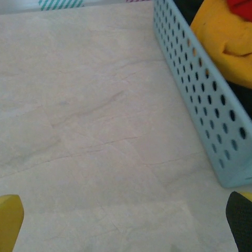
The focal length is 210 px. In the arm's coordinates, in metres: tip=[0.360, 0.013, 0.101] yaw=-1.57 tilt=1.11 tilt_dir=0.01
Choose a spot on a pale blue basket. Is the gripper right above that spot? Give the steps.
Pale blue basket: pixel (202, 99)
Going straight down, the gripper lands at: (128, 238)
Gap right in the picture ~ 0.071 m
Gap up in the picture ~ 0.104 m
Picture right, in the arm's axes = (cos(yaw), sin(yaw)) = (cos(-1.57), sin(-1.57)) = (0.001, -1.000)
Picture up, in the arm's axes = (-sin(yaw), cos(yaw)) = (1.000, 0.001)
Move = gap right * picture right + gap up * picture up = 0.071 * (0.001, -1.000) + 0.104 * (1.000, 0.001) = (0.104, -0.071) m
New position = tip + move = (0.360, 0.013) + (0.104, -0.071) = (0.464, -0.058) m
Distance to move = sqrt(0.104**2 + (-0.071)**2) = 0.126 m
Lined up (within 0.02 m)? 0.126 >= 0.02, so no
